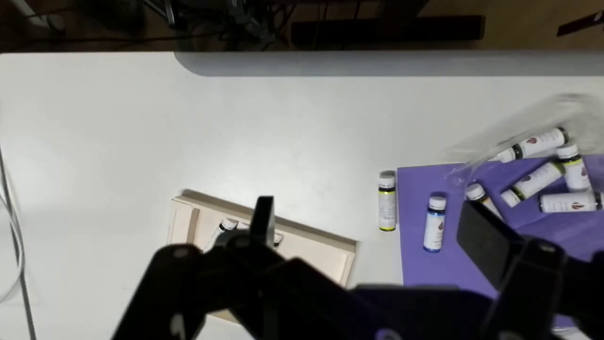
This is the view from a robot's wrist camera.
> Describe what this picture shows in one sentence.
A dark gripper is seen over a white table holding several small labelled bottles, some on a purple sheet with a clear plastic bag nearby, and a shallow light-coloured tray with more items in it.
> what depth is the point at (433, 225) at
Answer in cm.
48.1
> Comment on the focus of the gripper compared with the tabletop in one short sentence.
The gripper is dark and blurry, while the tabletop items are somewhat clearer.
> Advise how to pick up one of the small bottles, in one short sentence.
Close the gripper gently across the bottle's narrow sides and lift it steadily.
> Could you tell me how far apart the spot at pixel (74, 23) and the purple cloth at (418, 271) really are, in cm?
140.2
